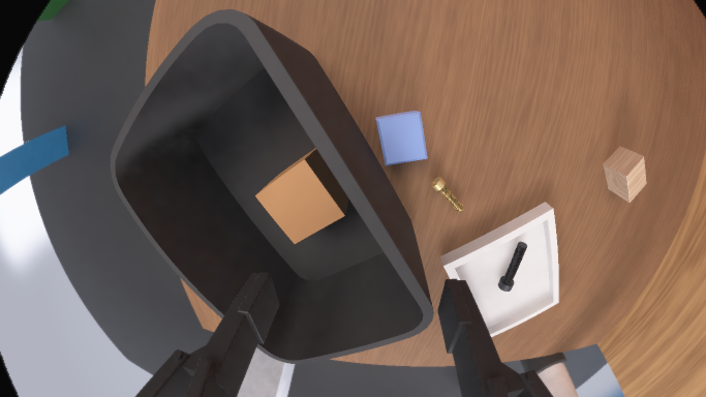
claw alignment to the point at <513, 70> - Right by 11 cm, up by 13 cm.
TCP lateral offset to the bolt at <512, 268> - Right by 14 cm.
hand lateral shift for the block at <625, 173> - Right by 23 cm.
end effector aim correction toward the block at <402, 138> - Right by 3 cm, up by 7 cm.
